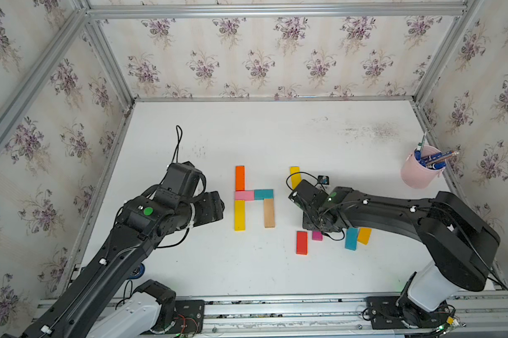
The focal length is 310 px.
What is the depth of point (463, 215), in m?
0.48
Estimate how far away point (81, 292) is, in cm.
42.3
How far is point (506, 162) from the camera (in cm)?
85.8
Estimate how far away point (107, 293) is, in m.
0.44
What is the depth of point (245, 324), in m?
0.74
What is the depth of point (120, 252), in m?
0.46
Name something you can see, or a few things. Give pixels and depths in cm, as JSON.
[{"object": "natural wood block", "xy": [269, 207], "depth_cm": 92.5}, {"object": "yellow block left group", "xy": [240, 206], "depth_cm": 93.3}, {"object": "pink block", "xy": [239, 194], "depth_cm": 96.1}, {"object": "aluminium front rail", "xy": [479, 312], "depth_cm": 77.2}]
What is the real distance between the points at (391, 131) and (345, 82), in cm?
26.1
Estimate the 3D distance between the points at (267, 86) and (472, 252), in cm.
90.3
